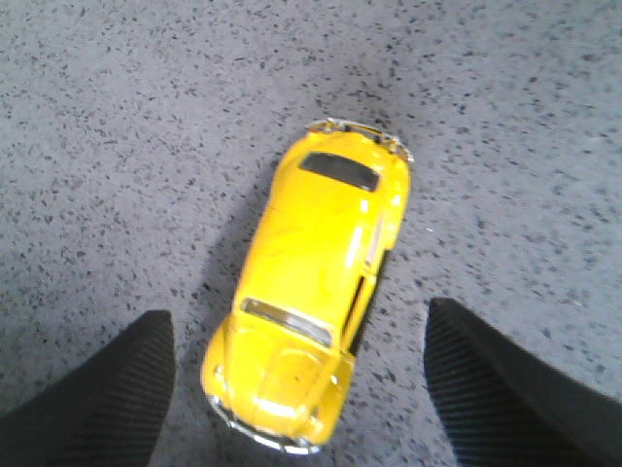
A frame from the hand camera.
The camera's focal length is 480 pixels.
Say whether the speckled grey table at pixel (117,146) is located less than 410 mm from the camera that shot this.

Yes

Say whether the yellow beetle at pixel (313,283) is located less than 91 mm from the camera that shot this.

No

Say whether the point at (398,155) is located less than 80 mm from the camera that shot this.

No

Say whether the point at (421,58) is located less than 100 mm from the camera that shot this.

No

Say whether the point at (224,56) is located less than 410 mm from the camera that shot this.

Yes

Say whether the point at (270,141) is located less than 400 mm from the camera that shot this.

Yes

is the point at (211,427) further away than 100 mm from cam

Yes

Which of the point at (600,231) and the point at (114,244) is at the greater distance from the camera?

The point at (114,244)

